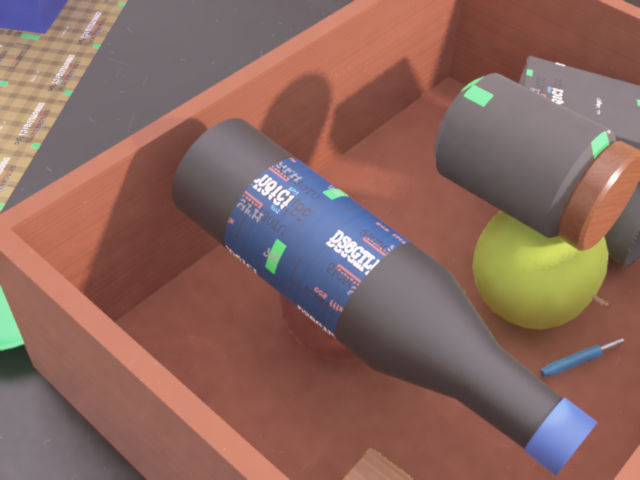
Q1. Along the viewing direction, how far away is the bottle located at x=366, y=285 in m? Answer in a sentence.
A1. It's 0.384 meters away.

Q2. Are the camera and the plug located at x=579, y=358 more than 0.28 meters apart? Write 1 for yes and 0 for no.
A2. 1

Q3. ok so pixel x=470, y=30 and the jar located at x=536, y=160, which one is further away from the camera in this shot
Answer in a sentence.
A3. It's pixel x=470, y=30.

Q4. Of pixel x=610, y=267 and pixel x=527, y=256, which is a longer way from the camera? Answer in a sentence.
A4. Pixel x=610, y=267 lies farther out.

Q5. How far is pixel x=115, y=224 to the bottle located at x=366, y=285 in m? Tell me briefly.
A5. 0.158 meters

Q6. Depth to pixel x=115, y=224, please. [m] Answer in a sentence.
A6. It's 0.463 meters away.

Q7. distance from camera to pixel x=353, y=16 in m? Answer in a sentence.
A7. That's 0.530 meters.

